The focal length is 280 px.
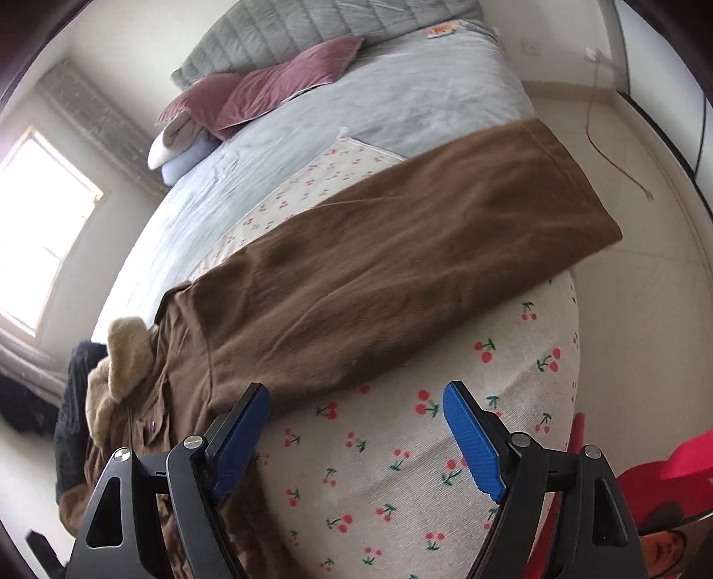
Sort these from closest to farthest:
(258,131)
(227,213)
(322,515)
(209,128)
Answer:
1. (322,515)
2. (227,213)
3. (258,131)
4. (209,128)

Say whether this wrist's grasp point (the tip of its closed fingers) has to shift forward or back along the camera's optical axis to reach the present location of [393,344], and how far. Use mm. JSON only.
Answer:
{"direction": "forward", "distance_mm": 38}

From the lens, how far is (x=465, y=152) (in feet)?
0.708

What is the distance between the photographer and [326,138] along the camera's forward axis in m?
0.410

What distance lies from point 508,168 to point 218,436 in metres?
0.258

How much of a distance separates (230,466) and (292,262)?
202 millimetres

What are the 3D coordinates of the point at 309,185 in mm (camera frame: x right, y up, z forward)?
(-67, 174, 348)

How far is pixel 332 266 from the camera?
0.723ft

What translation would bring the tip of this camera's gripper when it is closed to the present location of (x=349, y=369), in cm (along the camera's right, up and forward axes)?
(-0.7, 0.0, 4.5)

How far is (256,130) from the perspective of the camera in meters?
0.768

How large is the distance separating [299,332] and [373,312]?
58 millimetres

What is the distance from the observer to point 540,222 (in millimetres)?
159

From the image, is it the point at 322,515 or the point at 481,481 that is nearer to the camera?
the point at 481,481

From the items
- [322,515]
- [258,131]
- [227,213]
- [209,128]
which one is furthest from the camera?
[209,128]

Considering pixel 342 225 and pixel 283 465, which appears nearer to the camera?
pixel 283 465

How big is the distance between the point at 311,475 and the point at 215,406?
0.087m

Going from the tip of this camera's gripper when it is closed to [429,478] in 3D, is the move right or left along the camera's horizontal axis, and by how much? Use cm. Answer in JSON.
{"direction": "right", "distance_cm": 4.0}

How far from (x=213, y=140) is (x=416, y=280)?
4.646 ft

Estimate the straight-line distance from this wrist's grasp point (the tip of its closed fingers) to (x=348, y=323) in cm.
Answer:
6.3

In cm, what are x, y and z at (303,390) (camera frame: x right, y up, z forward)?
(-3.7, -5.4, 18.2)

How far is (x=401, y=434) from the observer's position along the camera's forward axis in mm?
155

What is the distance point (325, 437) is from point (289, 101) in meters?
1.089

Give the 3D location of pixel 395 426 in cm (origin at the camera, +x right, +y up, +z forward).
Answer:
(2.3, -7.1, 16.0)

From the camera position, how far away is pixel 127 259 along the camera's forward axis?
108.8 centimetres

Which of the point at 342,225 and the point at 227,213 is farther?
the point at 227,213

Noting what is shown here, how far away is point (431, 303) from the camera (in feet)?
0.545

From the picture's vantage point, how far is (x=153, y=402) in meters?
0.262
